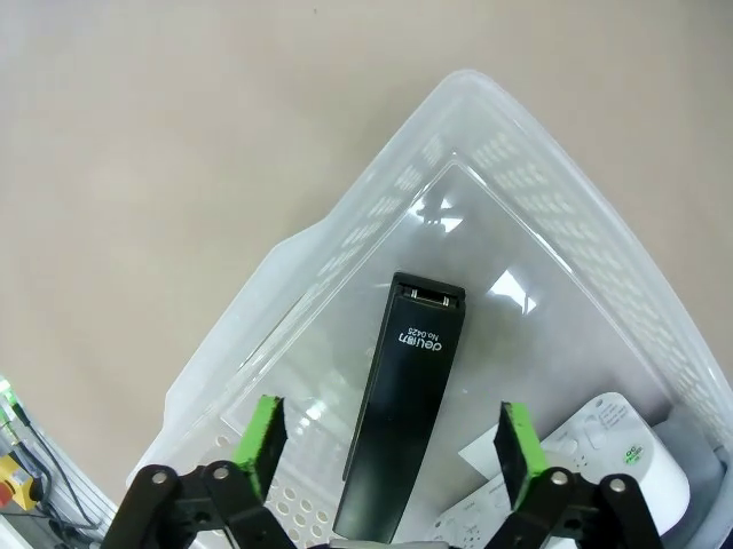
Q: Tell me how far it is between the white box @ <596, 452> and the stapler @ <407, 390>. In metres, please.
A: Looks like 0.091 meters.
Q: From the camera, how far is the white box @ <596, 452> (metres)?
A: I'd estimate 0.152 meters.
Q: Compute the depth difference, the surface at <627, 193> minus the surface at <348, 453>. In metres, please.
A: That's about -0.033 meters.
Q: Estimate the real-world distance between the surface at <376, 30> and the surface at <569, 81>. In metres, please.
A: About 0.092 meters, straight-line.
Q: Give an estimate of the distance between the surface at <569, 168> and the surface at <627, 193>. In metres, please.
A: About 0.032 meters apart.
